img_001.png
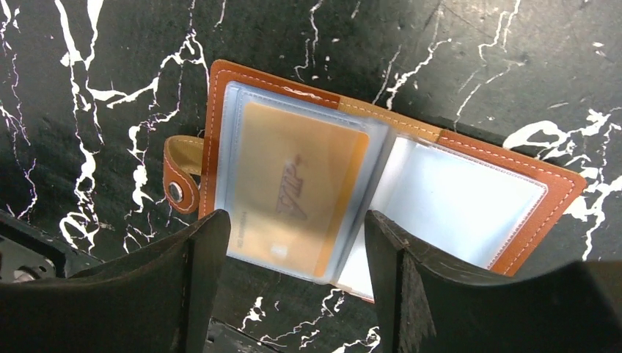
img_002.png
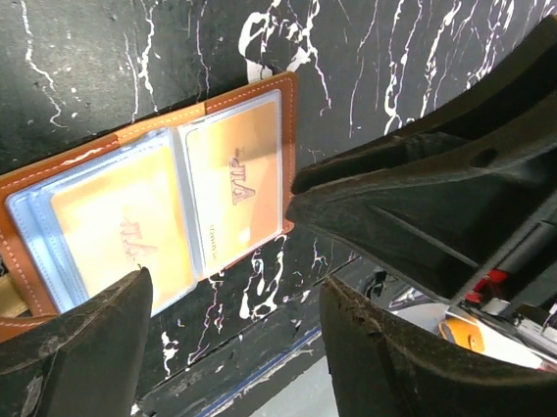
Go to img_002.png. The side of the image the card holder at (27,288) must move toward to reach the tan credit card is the right.
